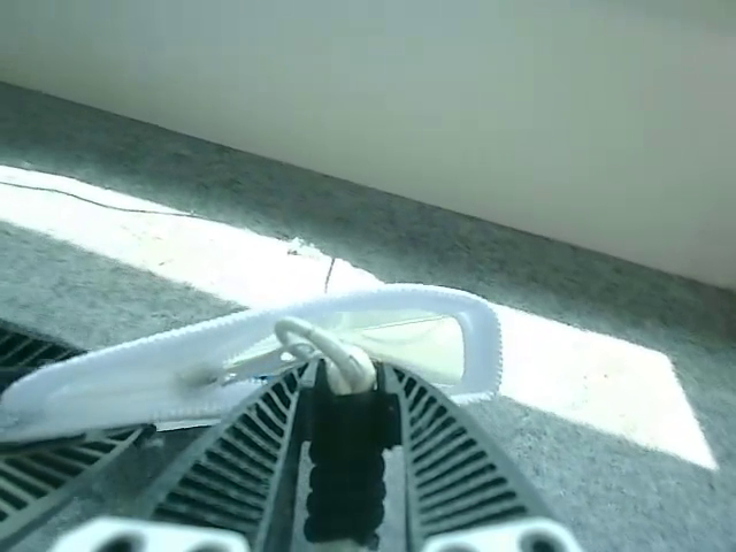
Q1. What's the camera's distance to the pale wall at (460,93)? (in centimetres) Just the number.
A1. 43.5

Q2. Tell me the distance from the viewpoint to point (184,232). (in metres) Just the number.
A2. 0.405

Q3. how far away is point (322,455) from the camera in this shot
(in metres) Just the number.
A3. 0.119

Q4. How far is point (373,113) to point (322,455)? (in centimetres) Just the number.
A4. 39.5

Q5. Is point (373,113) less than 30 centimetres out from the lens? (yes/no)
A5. No.

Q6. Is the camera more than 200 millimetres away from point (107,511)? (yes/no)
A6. Yes.

